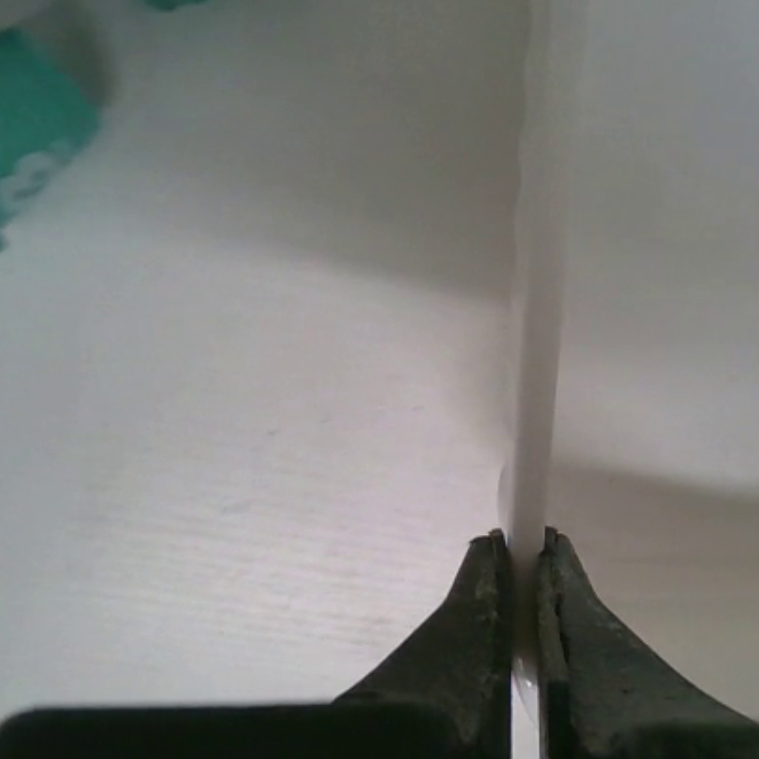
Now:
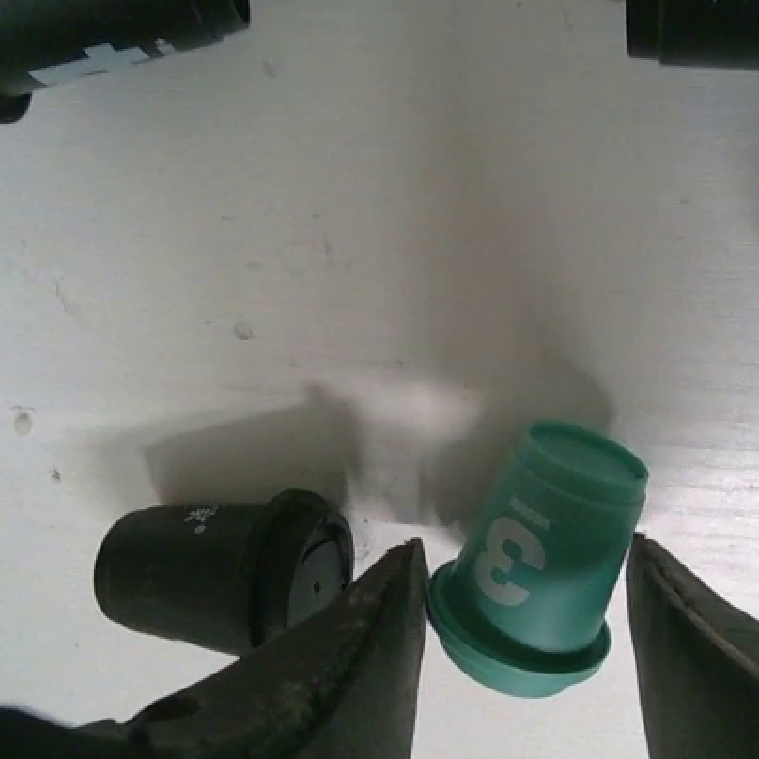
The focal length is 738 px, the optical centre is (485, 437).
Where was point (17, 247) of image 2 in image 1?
out of view
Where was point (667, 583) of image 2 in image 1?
on the gripper
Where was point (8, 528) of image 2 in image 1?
out of view
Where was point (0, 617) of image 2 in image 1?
out of view
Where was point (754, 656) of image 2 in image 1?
on the gripper
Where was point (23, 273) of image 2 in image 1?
out of view
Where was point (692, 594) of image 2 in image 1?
on the gripper
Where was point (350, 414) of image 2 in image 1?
out of view
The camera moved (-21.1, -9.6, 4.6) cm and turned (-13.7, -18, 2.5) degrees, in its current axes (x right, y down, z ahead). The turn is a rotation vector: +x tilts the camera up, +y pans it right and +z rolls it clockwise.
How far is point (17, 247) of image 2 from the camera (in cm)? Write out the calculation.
Same point in image 1: out of view, so can't triangulate
Depth ≈ 12.7 cm
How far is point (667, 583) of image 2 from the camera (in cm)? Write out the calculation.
Same point in image 1: it moves with the camera, so can't triangulate
Depth ≈ 11.4 cm
